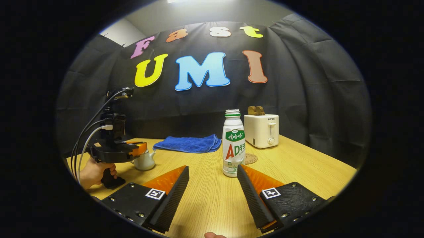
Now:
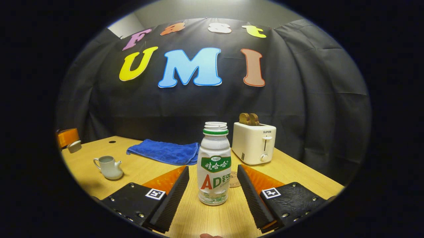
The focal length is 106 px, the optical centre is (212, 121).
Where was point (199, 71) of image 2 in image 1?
[209, 74]
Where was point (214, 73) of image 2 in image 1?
[223, 75]
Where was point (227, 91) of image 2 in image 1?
[235, 89]
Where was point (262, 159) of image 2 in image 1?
[269, 142]
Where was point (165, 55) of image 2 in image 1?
[176, 61]
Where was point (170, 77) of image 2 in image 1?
[185, 81]
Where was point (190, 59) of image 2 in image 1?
[200, 64]
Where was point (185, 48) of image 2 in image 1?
[193, 54]
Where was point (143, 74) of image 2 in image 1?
[159, 80]
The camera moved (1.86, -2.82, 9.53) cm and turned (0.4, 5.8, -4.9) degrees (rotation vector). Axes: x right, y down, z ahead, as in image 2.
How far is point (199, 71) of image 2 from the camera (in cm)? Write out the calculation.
In image 1: (209, 74)
Lens distortion: too large to triangulate
Depth by eye: about 49.8 cm
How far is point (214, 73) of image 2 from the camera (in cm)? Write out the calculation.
In image 1: (223, 75)
Lens distortion: too large to triangulate
Depth by eye: about 50.6 cm
